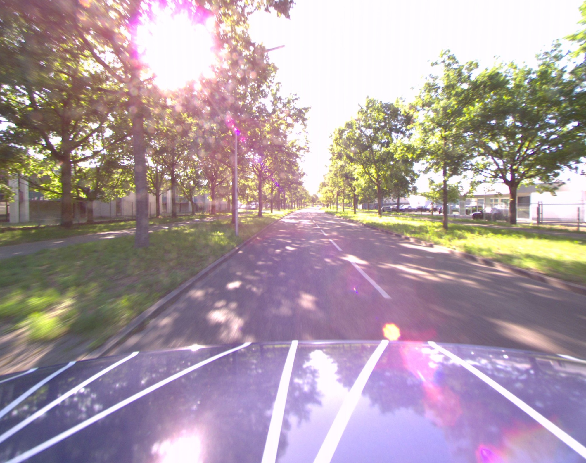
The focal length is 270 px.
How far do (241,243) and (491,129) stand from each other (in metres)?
11.7

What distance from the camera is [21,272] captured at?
6.12 m

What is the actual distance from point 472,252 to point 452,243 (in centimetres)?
223

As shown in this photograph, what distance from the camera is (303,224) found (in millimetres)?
22141

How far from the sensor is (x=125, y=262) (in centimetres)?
709

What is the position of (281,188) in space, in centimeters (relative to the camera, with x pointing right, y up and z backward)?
(-230, 885, -5421)

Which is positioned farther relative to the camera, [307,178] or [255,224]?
[307,178]

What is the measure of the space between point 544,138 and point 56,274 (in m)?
25.1

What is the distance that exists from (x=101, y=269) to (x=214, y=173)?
3329 cm

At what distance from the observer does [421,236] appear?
40.6 ft

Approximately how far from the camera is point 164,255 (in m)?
7.99

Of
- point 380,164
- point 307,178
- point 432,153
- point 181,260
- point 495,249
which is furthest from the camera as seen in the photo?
point 307,178

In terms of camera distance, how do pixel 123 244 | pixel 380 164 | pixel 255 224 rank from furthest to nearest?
pixel 380 164, pixel 255 224, pixel 123 244

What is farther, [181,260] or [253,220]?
[253,220]

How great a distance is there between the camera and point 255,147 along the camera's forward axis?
59.6 feet

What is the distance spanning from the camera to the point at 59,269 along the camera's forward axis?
649 cm

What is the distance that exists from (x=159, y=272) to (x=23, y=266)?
363 centimetres

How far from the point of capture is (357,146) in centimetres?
2291

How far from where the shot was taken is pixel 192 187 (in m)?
41.0

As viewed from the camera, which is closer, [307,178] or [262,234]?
[262,234]

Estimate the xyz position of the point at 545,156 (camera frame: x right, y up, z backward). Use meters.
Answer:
(13.08, 3.88, -13.30)

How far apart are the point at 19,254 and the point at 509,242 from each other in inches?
664

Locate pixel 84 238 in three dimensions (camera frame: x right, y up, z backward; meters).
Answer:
(-9.41, -0.29, -12.22)
